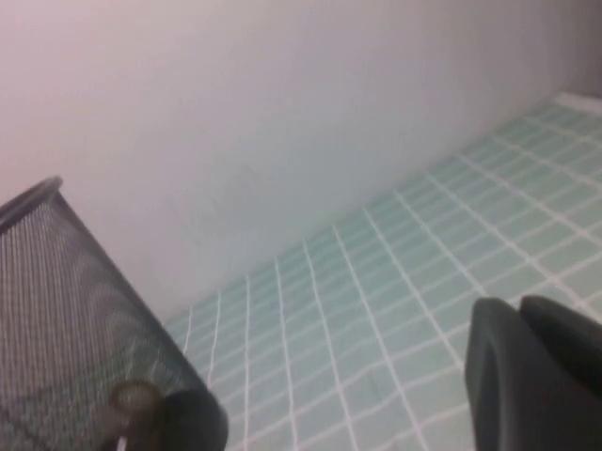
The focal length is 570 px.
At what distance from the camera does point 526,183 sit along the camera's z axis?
64.9 centimetres

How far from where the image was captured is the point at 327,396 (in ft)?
1.674

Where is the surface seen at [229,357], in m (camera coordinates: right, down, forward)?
(-0.083, 0.142, 0.675)

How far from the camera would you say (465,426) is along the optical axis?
0.398m

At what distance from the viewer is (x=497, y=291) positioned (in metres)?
0.507

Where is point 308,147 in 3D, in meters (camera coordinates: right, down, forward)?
(0.012, -0.121, 0.764)

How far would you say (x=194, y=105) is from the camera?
717 millimetres

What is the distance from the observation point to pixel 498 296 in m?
0.502

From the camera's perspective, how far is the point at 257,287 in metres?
0.806

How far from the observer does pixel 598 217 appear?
0.521 m

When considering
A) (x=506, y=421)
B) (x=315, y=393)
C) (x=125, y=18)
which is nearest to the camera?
(x=506, y=421)

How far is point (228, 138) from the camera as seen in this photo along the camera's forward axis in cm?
74.1

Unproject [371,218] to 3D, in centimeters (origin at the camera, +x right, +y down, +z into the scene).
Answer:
(10.1, -2.7, 80.1)

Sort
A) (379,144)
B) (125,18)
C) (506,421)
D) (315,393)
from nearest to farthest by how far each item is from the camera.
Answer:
(506,421), (315,393), (125,18), (379,144)

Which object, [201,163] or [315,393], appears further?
[201,163]

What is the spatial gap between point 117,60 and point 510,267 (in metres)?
0.499

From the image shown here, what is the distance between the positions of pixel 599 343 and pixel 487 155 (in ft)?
2.354

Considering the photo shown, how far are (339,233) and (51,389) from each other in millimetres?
468

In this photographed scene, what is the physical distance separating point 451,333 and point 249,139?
382 millimetres

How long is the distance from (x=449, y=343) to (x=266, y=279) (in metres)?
0.374

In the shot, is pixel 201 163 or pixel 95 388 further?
pixel 201 163

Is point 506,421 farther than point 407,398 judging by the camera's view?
No

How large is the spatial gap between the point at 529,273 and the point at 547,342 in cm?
43.8
